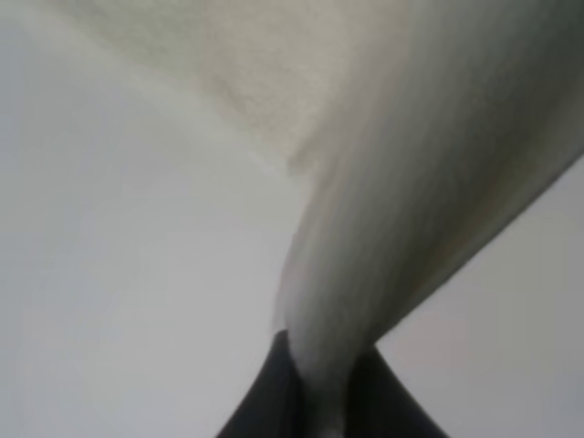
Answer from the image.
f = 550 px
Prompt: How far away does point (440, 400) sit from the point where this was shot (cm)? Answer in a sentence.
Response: The camera is 26.4 cm from point (440, 400).

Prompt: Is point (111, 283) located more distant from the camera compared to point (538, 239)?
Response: yes

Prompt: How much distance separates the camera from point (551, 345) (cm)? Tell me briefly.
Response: Roughly 24.1 cm.

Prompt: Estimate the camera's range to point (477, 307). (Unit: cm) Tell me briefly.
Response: Depth: 24.0 cm.

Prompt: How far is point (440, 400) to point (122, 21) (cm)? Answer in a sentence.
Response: I get 21.6 cm.

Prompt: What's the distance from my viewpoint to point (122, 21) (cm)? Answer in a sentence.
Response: The camera is 21.2 cm from point (122, 21).

